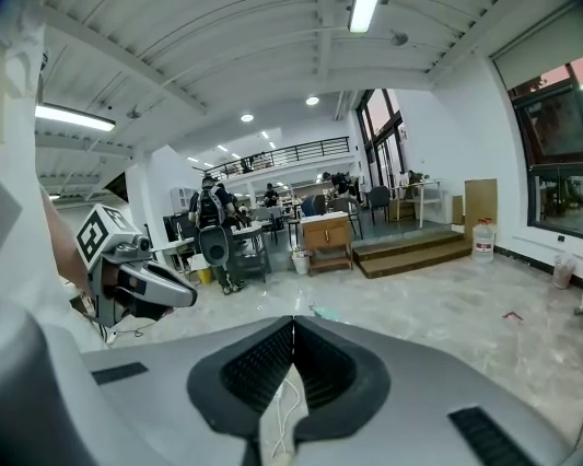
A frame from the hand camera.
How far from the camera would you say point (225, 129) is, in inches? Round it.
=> 174
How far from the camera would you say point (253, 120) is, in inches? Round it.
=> 175
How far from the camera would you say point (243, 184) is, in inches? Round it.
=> 204
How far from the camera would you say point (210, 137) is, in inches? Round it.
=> 177
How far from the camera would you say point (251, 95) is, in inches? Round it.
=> 78
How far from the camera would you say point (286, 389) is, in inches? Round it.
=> 28
